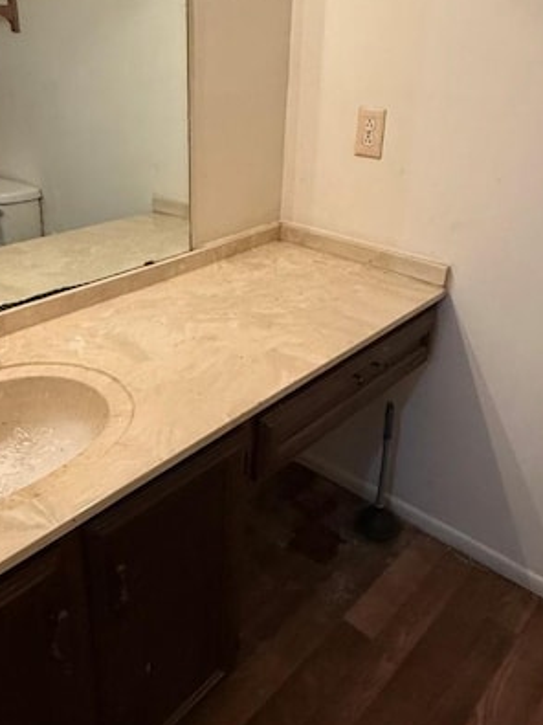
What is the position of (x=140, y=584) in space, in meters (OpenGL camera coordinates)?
(-0.21, -0.35, -0.98)

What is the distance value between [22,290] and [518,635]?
145cm

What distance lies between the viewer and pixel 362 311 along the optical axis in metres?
1.43

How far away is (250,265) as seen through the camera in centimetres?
166

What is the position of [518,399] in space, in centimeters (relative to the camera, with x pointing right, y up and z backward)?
(60, -8, -157)

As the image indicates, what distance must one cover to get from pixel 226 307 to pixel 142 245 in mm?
283

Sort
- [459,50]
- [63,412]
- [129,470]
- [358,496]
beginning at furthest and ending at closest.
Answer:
[358,496] → [459,50] → [63,412] → [129,470]

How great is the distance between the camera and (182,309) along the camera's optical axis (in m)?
1.39

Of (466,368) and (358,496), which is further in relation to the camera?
(358,496)

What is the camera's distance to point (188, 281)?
1.54m

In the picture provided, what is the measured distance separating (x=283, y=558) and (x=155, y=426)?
3.16 feet

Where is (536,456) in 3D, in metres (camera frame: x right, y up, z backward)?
(0.65, -0.23, -1.59)

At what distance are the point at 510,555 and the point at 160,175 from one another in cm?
137

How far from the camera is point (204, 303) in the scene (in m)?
1.42

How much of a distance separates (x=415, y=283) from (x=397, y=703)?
0.98 metres

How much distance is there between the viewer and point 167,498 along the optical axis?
95 cm

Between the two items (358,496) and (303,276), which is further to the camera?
(358,496)

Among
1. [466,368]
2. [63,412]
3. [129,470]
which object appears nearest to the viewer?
[129,470]

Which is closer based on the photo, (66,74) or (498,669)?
(66,74)

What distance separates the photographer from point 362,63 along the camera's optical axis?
1514 millimetres

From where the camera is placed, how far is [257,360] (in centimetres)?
119

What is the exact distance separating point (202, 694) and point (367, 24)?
1562 mm

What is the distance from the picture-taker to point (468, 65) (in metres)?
1.35
